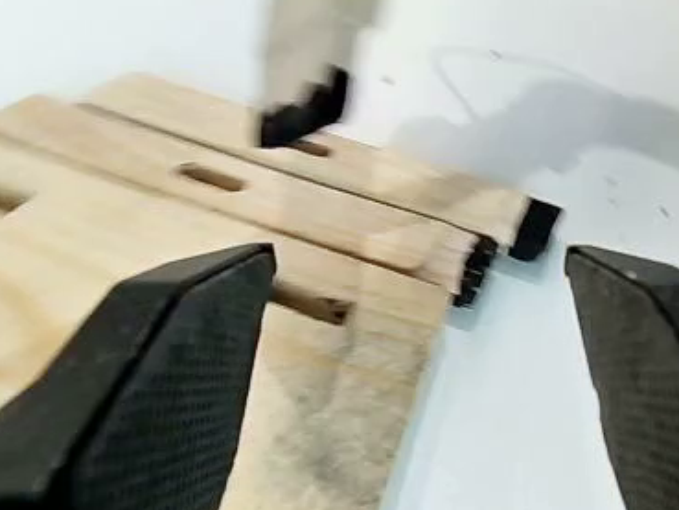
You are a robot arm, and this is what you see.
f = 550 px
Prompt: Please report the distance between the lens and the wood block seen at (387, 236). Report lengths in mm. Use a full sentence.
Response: The distance from the camera to the wood block seen at (387, 236) is 244mm.

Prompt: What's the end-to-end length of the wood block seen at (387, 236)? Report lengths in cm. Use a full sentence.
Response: In real life, the wood block seen at (387, 236) is about 22.9cm long.

